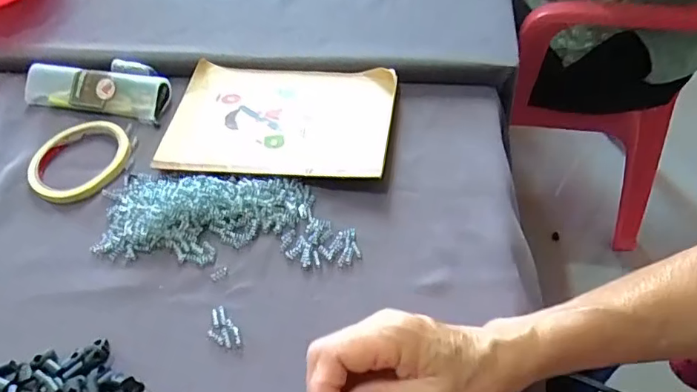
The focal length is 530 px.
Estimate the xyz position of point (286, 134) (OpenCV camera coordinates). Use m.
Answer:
(-0.057, -0.057, 0.488)

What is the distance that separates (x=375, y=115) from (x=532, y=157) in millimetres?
989

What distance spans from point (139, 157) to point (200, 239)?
0.409 ft

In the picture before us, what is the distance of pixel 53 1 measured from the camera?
27.42 inches

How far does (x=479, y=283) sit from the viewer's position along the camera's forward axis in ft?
1.264

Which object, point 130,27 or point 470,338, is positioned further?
point 130,27

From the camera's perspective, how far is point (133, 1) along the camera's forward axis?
2.142 feet

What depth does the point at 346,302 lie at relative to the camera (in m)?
0.383

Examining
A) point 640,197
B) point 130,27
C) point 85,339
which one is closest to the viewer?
point 85,339

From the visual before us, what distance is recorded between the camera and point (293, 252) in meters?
0.412

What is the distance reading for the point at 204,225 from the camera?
43.0 centimetres

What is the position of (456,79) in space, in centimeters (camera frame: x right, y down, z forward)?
(11.0, -11.9, 53.5)

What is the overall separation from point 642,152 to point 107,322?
2.647 feet

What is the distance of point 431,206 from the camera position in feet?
1.429

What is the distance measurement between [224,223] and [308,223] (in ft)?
0.227

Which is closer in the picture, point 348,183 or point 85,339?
point 85,339

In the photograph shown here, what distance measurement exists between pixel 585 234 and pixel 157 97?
1.294m

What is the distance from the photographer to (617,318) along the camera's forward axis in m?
0.319

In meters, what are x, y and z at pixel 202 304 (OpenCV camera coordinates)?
(-0.107, 0.079, 0.385)

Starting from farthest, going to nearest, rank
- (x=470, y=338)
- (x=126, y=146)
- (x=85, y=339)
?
(x=126, y=146), (x=85, y=339), (x=470, y=338)

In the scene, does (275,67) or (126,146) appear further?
(275,67)

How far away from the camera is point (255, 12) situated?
0.628m

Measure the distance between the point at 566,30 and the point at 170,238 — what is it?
562mm
